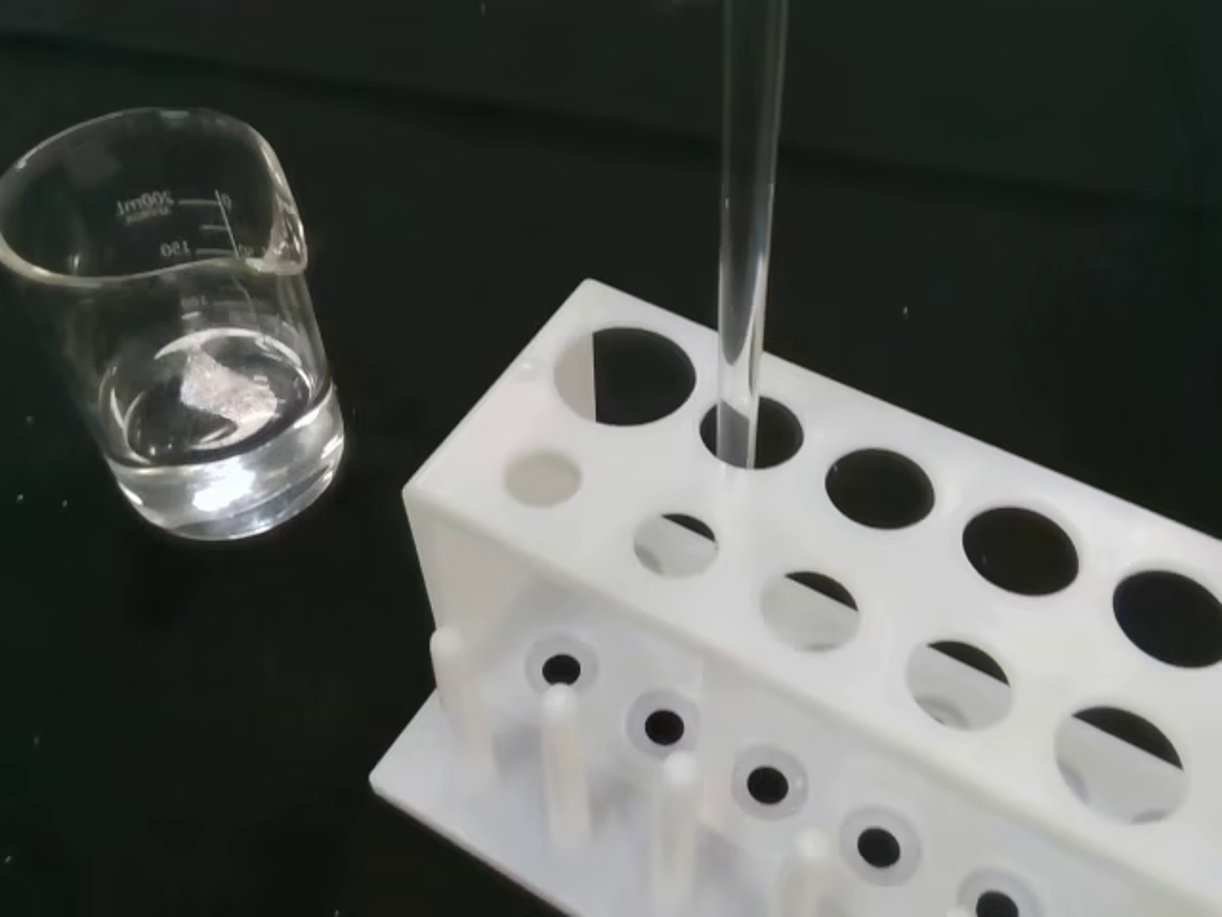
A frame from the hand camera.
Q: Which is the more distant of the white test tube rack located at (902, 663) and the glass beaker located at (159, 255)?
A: the glass beaker
